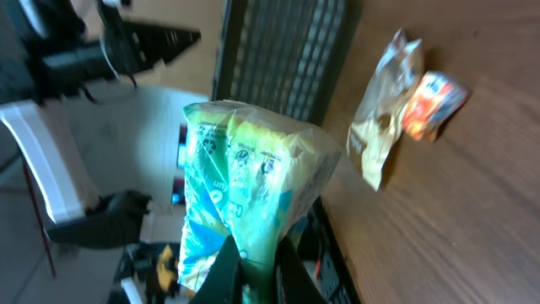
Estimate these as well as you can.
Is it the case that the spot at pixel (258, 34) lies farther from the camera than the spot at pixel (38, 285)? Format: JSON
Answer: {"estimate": false}
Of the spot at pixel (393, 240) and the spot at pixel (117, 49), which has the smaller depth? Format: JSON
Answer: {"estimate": "spot at pixel (117, 49)"}
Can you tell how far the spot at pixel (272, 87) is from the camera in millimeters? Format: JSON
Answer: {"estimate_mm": 612}
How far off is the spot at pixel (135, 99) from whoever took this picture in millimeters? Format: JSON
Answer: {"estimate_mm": 3281}
